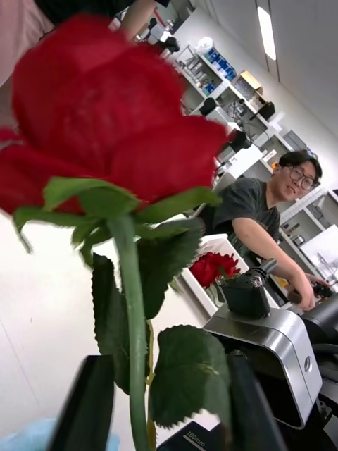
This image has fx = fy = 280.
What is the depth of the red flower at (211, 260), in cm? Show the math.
True size ~ 7.4 cm
Endpoints: (208, 252), (218, 276)
Size in the image = sqrt((218 - 208)**2 + (276 - 252)**2) = 26 px
Distance from the camera = focal length * true size / size in the image = 280 * 7.4 / 26 = 79.7 cm
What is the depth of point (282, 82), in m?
5.314
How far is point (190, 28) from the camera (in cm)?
567.7
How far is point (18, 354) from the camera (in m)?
0.293
